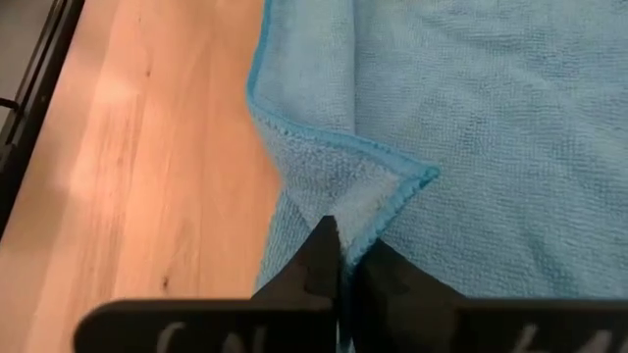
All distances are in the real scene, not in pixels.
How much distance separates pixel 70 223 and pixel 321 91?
0.534ft

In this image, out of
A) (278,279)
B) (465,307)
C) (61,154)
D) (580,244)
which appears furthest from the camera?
(61,154)

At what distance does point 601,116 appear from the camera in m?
0.120

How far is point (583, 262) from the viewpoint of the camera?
0.340 ft

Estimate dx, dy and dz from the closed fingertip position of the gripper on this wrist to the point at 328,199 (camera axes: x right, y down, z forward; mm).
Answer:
(-5, -10, 12)

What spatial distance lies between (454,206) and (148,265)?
0.465 feet

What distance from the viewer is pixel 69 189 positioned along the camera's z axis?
0.640ft

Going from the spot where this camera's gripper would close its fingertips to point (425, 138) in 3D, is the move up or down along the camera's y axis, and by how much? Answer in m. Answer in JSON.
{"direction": "up", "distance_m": 0.035}

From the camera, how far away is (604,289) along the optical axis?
0.326 feet

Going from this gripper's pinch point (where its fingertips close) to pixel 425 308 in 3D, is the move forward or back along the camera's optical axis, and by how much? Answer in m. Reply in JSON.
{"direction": "back", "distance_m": 0.062}

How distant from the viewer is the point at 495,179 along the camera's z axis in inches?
4.81

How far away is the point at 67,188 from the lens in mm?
196

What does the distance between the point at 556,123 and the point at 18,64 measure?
377 millimetres

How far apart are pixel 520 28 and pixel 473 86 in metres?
0.036

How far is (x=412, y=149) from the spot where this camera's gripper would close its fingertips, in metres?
0.052

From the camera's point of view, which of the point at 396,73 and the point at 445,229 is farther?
the point at 396,73

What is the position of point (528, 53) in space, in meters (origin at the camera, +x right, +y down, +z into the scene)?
(0.095, -0.055, 0.140)

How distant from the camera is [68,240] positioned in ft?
0.582

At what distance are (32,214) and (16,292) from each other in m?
0.048

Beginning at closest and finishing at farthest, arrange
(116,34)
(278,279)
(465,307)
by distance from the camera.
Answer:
1. (465,307)
2. (278,279)
3. (116,34)

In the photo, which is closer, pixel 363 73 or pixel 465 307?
pixel 465 307

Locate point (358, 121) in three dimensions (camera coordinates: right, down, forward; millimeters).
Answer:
(21, -27, 151)

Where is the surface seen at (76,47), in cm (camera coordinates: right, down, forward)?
(-20.1, -11.0, 26.6)

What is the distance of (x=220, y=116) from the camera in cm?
18.1

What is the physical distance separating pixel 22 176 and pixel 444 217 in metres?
0.262

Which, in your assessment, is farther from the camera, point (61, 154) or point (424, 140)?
point (61, 154)

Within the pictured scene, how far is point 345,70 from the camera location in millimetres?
153
